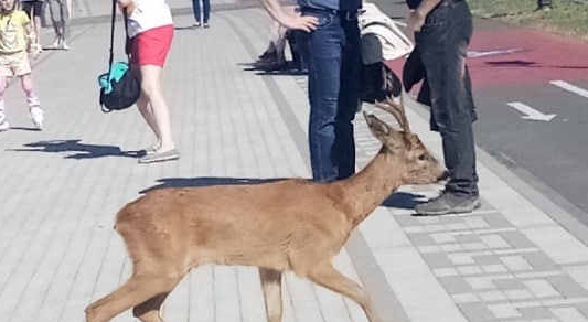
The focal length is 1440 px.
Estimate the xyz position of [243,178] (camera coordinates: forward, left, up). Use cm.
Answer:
(1124, 39, -13)

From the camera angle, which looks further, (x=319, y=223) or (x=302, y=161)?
(x=302, y=161)

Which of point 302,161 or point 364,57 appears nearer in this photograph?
point 364,57

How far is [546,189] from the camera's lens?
10292 mm

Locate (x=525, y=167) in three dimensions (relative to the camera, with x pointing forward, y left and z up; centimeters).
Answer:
(1128, -181, -5)

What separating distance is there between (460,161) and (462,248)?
109cm

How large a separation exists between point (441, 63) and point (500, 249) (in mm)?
1511

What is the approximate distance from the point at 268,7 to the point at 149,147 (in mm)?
4654

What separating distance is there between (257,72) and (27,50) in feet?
17.6

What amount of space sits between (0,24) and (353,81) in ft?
21.2

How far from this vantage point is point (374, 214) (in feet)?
31.8

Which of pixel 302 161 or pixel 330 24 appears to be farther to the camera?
pixel 302 161

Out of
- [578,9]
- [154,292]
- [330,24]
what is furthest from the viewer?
[578,9]

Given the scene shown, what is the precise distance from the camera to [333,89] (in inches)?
352

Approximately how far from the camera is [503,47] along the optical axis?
2169cm

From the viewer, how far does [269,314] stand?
20.0 ft

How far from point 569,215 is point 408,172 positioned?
3011 mm

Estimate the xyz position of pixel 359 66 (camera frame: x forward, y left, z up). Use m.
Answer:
(9.05, -0.41, 0.59)

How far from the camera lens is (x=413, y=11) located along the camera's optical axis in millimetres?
9379

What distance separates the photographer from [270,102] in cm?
1626

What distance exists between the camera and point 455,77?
30.9 ft

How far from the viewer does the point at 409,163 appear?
21.4 feet

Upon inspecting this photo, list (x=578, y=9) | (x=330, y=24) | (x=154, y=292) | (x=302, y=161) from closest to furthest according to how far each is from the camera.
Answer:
(x=154, y=292) < (x=330, y=24) < (x=302, y=161) < (x=578, y=9)
